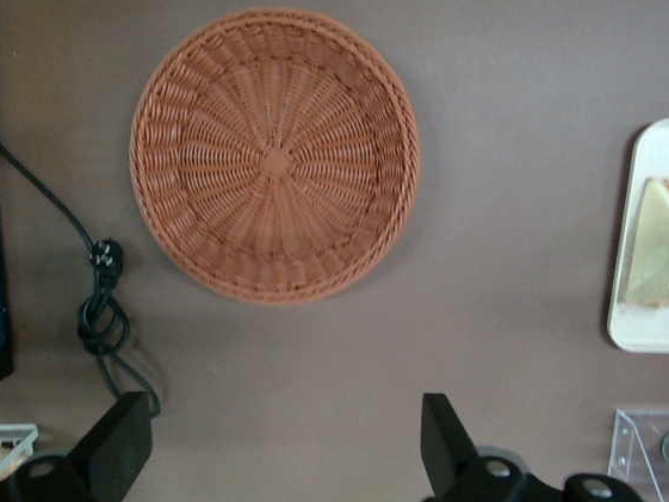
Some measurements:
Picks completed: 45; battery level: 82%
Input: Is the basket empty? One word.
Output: Yes
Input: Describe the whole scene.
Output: A round woven basket sits on a plain grey-brown surface, with a knotted black cable to its left. On the right are a white tray holding a pale, wedge-like item and a clear plastic object, both partly out of view. Two black gripper fingers reach in from the bottom edge.
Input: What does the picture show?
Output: It shows a tabletop seen from above a robot gripper, with a woven basket, a black cable and a partly visible white tray.
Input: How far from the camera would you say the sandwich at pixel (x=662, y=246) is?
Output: About 53.2 centimeters
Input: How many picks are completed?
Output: 45 picks are completed.
